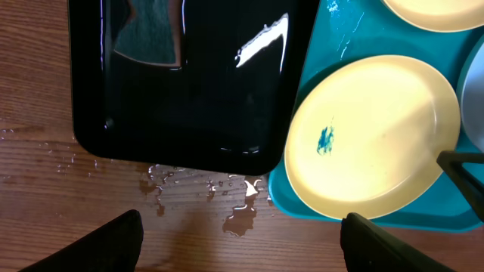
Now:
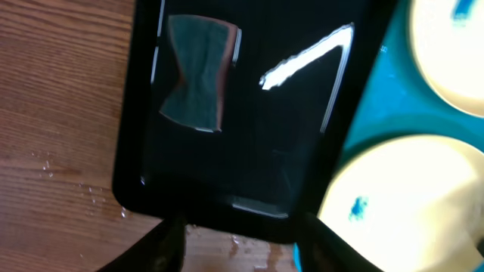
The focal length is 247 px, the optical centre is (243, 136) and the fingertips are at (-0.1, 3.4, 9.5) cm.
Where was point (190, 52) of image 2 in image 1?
out of view
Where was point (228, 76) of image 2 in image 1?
[182, 5]
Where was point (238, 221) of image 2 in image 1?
[211, 158]
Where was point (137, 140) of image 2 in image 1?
[96, 85]
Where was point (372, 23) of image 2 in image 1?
out of view
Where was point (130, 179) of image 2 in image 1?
[94, 123]
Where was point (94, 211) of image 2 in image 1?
[65, 169]
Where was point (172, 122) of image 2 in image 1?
[128, 60]
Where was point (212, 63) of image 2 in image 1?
out of view
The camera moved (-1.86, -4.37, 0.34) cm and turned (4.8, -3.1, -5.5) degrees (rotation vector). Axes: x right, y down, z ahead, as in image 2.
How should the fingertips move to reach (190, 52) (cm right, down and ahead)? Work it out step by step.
Same point in image 1: out of view, so can't triangulate
Depth by eye ≈ 20.0 cm
Right of the camera = (x − centre x) × depth / focal length = (190 − 243) × 20.0 / 247 = -4.3 cm
Down from the camera = (y − centre y) × depth / focal length = (52 − 136) × 20.0 / 247 = -6.8 cm
From the fingertips = (right, down, depth) − fingertips = (-4.3, -6.8, 20.0) − (-0.1, 3.4, 9.5) = (-4.2, -10.2, 10.5) cm
Would the fingertips close on that exact spot? no
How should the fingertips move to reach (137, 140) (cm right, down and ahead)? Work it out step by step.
Same point in image 1: (96, 85)
Lens distortion: small
Without the rotation = (96, 85) rotated by (-4.8, 3.1, 5.5) degrees = (120, 95)
Parallax in y = 95 − 140 = -45 px
Pixels from centre = 95 − 136 = -41 px
Depth = (focal length × move down − pixels from centre × move ahead) / parallax = (247 × (-4.37) − (-41) × 0.34) / (-45) = (-1079.39 − (-13.94)) / (-45) = -1065.45 / (-45) = 23.7 cm
Right of the camera = (x − centre x) × depth / focal length = (137 − 243) × 23.7 / 247 = -10.2 cm
Down from the camera = (y − centre y) × depth / focal length = (140 − 136) × 23.7 / 247 = 0.4 cm
From the fingertips = (right, down, depth) − fingertips = (-10.2, 0.4, 23.7) − (-0.1, 3.4, 9.5) = (-10.1, -3.0, 14.2) cm
Would the fingertips close on that exact spot? no
